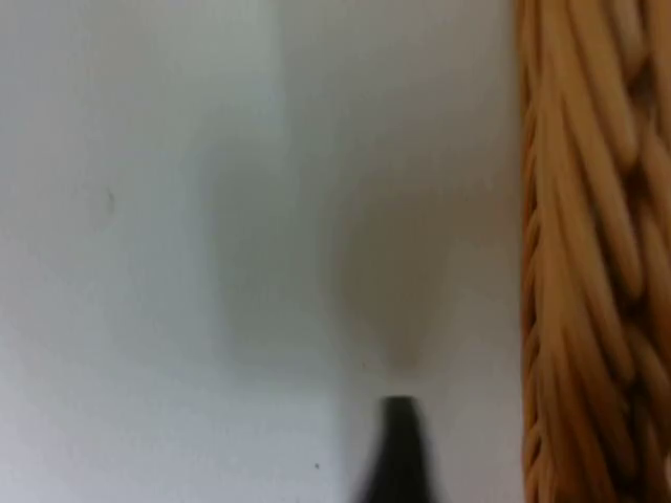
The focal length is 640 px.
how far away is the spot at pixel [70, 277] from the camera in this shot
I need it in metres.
That's 0.132 metres.
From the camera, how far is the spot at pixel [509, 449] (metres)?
0.158 metres from the camera.
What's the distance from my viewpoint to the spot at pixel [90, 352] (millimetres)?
The spot at pixel [90, 352] sits about 136 millimetres away.
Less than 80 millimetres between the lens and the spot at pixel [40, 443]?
No.
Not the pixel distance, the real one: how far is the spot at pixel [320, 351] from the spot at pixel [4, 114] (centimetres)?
~8.0 centimetres
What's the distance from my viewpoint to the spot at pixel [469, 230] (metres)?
I'd say 0.145 metres.
